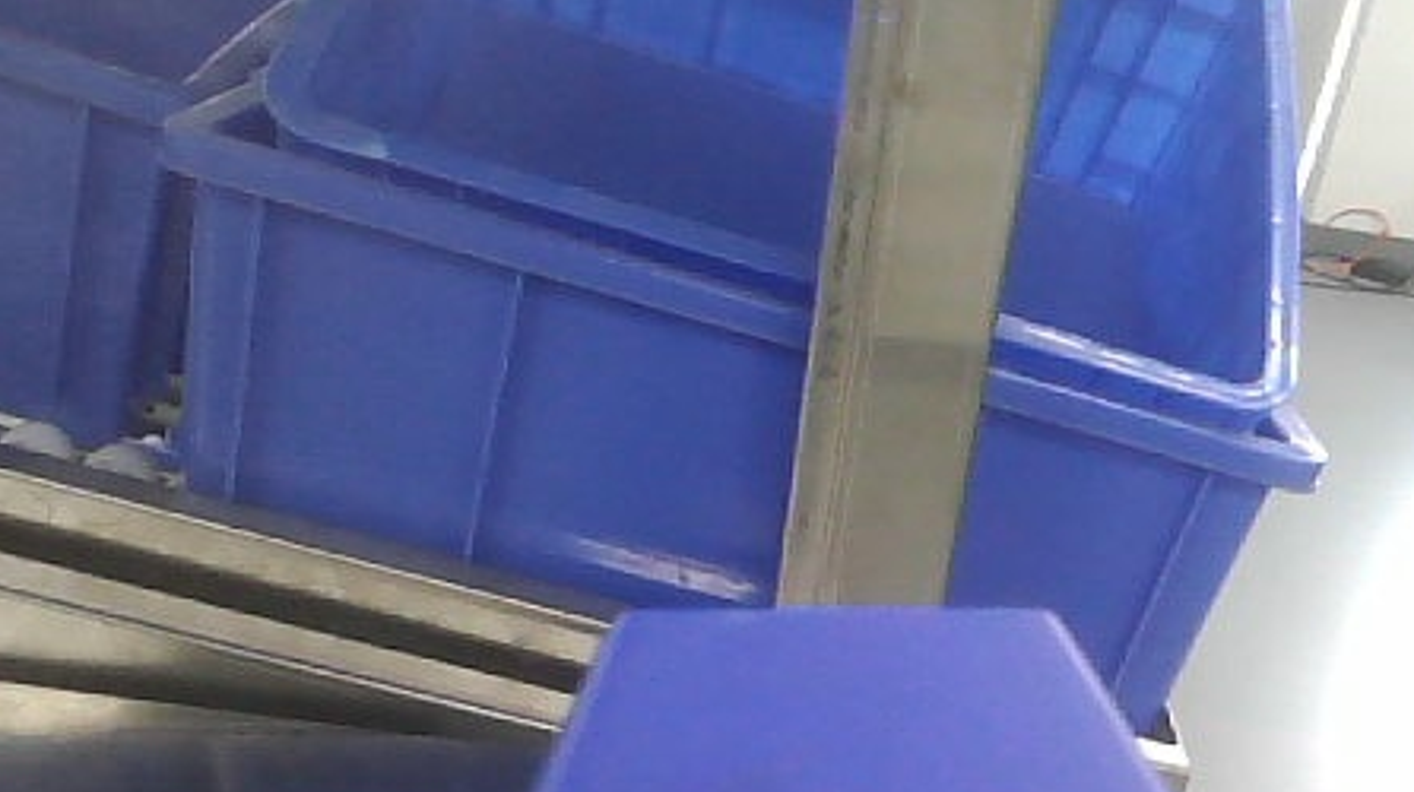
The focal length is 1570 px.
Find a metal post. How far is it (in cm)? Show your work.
Position in the image: (955, 17)
Endpoints: (826, 248), (1002, 271)
Span in pixels = sqrt((1002 - 826)^2 + (271 - 248)^2) = 177 px
Physical span ≈ 6.1 cm
Depth = focal length * physical span / span in pixels = 1570 * 6.1 / 177 = 54.1 cm
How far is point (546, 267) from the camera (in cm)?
60.5
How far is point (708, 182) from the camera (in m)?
0.87
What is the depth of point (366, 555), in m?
0.65
